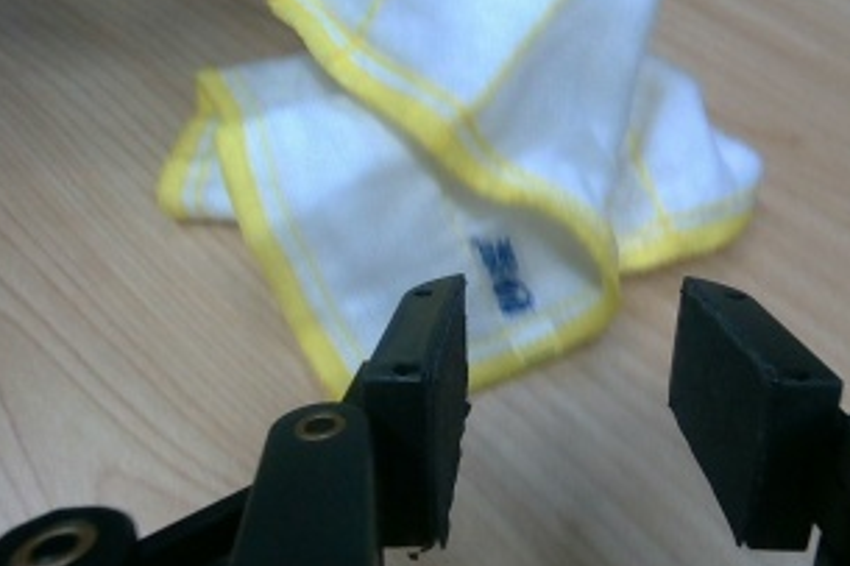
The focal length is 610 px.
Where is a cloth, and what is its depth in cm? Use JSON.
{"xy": [477, 143], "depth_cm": 13.1}
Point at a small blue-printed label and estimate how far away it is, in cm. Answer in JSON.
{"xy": [497, 255], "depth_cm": 14.7}
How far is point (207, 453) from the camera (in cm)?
13.5
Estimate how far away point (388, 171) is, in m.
0.144
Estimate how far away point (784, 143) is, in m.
0.215
